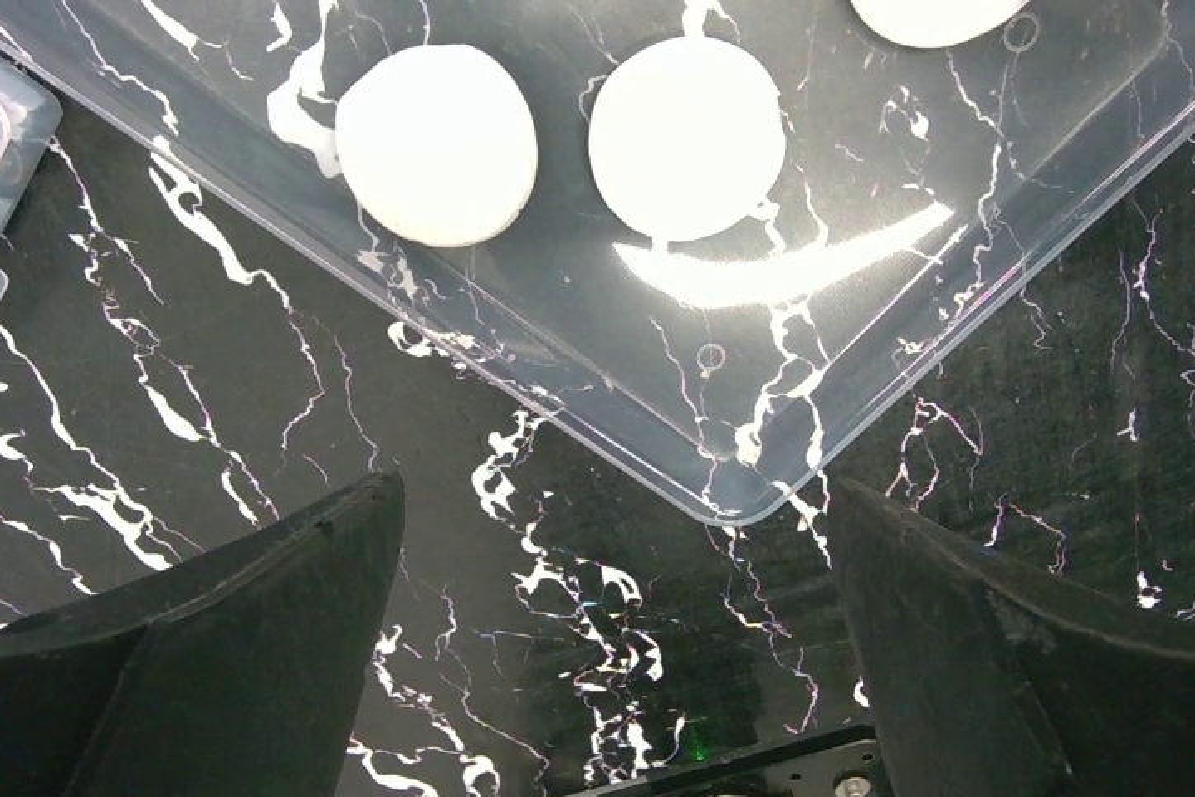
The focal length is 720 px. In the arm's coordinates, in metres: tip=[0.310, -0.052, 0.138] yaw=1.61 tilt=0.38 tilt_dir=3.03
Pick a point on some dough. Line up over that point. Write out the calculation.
Dough: at (437, 136)
Spot straight below the gripper: (595, 289)
Offset right in the picture ~ -0.048 m
Offset up in the picture ~ 0.054 m
Picture right, in the arm's axes = (cos(yaw), sin(yaw)) = (cos(1.61), sin(1.61)) = (-0.039, 0.999)
Picture up, in the arm's axes = (-sin(yaw), cos(yaw)) = (-0.999, -0.039)
Move = offset right * picture right + offset up * picture up = -0.048 * (-0.039, 0.999) + 0.054 * (-0.999, -0.039) = (-0.052, -0.050) m
Goal = tip + move = (0.310, -0.052) + (-0.052, -0.050) = (0.258, -0.102) m
Distance to move = sqrt((-0.052)**2 + (-0.050)**2) = 0.072 m
Already lined up (within 0.02 m)? 0.072 >= 0.02, so no
